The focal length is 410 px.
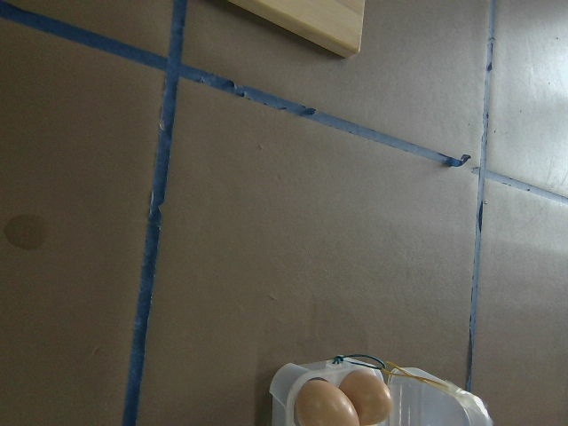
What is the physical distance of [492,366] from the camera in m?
0.525

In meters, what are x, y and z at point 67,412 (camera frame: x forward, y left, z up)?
(0.282, 0.149, -0.135)

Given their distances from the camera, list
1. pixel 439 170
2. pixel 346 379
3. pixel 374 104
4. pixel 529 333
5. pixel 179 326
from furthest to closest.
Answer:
pixel 529 333, pixel 439 170, pixel 374 104, pixel 346 379, pixel 179 326

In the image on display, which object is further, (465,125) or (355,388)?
(465,125)

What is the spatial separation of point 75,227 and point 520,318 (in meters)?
0.556

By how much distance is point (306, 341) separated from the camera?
382 millimetres

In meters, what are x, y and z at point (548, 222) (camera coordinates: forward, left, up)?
(0.607, -0.390, -0.010)

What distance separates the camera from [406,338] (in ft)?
1.475

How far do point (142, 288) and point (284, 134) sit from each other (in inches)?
7.19

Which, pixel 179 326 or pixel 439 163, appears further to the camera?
pixel 439 163

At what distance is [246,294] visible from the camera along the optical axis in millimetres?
355

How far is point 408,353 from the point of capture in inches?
17.72

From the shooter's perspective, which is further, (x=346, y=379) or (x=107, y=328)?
(x=346, y=379)

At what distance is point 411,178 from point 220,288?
253 millimetres

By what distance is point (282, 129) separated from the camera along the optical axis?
381 mm

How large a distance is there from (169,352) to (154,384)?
2.5 centimetres

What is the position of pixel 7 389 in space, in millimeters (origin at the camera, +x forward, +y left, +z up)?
(267, 180, -113)

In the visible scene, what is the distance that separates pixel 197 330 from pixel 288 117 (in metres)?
0.205

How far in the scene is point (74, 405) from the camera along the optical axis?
28.5cm

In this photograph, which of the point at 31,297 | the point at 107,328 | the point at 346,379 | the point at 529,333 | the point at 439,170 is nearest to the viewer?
the point at 31,297

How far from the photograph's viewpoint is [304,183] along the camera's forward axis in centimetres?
39.1

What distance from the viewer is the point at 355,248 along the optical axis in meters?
0.418

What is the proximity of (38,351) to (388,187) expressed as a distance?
1.139 feet
